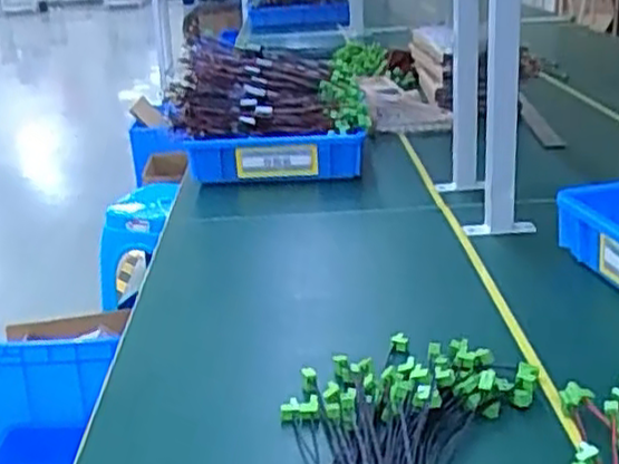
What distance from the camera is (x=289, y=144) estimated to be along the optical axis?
44.58 inches

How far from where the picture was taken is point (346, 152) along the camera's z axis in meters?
1.127

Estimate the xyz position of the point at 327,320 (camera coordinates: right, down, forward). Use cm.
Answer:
(1.9, 9.6, 87.3)

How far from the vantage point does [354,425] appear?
2.059 ft

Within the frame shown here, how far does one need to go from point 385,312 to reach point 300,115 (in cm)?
44.1

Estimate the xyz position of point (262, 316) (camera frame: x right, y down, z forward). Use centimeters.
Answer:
(-5.3, 9.6, 91.3)

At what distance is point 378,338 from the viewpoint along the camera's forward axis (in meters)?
0.771

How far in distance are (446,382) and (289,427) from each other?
139 mm

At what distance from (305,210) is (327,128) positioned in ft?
0.439

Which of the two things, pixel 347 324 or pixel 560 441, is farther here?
pixel 347 324

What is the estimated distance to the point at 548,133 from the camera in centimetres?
138.5

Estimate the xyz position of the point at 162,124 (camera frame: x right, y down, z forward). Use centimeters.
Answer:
(-39.6, -28.9, 214.6)

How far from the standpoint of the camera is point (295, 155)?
3.714ft

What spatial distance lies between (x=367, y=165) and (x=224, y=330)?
37.1cm

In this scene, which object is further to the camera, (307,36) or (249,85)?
(307,36)

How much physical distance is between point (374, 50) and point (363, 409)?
46.37 inches

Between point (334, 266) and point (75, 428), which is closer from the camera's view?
point (334, 266)

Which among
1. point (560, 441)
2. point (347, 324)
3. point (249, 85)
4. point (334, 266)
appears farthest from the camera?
point (249, 85)

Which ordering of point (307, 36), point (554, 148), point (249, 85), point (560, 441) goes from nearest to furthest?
1. point (560, 441)
2. point (249, 85)
3. point (554, 148)
4. point (307, 36)

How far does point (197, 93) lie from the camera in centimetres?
120.2

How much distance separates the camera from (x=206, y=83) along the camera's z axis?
1221 millimetres

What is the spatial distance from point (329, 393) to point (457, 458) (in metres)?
0.118

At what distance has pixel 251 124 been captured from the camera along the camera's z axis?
113.5 cm
